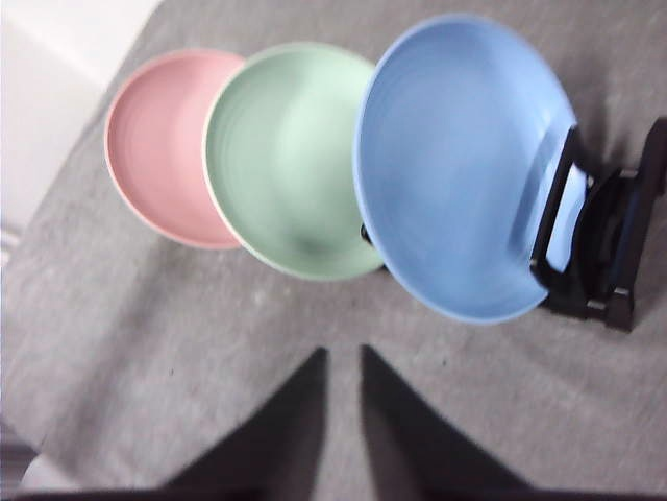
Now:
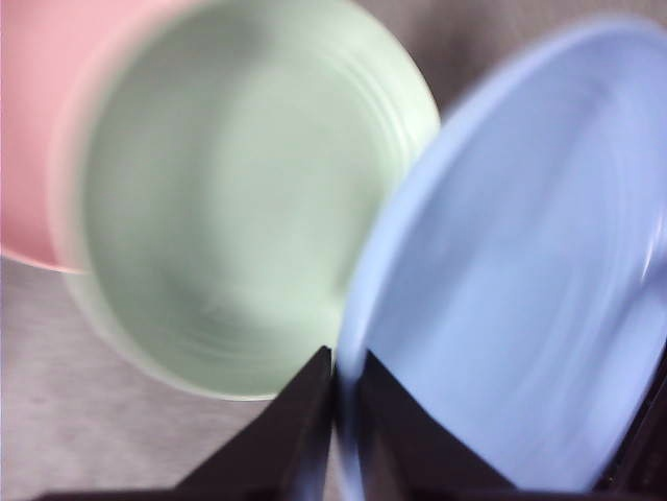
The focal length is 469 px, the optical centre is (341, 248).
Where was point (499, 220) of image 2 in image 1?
[425, 103]
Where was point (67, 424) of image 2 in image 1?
[195, 384]
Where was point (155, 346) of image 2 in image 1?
[254, 239]
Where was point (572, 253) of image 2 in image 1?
[486, 129]
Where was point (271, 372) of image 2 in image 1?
[327, 268]
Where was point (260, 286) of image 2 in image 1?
[315, 221]
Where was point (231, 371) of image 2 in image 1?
[301, 263]
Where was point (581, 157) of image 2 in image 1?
[469, 72]
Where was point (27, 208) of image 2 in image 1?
[175, 212]
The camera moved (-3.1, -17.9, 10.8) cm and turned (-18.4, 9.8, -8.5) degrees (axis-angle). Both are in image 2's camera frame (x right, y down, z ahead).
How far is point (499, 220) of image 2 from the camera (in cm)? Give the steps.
In image 1: (425, 103)
Lens distortion: small
With the camera's turn undone = (425, 103) rotated by (18.4, -9.8, 8.5) degrees = (386, -70)
Disparity in y = -70 - 220 = -290 px
Pixels from centre = -70 - 248 = -318 px
Depth = (focal length * move down - pixels from centre * move ahead) / disparity = (469 * (-17.9) - (-318) * 10.8) / (-290) = (-8395.1 - (-3434.4)) / (-290) = -4960.7 / (-290) = 17.1 cm
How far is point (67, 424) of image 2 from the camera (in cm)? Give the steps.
In image 1: (195, 384)
Lens distortion: small
With the camera's turn undone = (195, 384) rotated by (18.4, -9.8, 8.5) degrees = (99, 204)
Disparity in y = 204 - 424 = -220 px
Pixels from centre = 204 - 248 = -44 px
Depth = (focal length * move down - pixels from centre * move ahead) / disparity = (469 * (-17.9) - (-44) * 10.8) / (-220) = (-8395.1 - (-475.2)) / (-220) = -7919.9 / (-220) = 36.0 cm
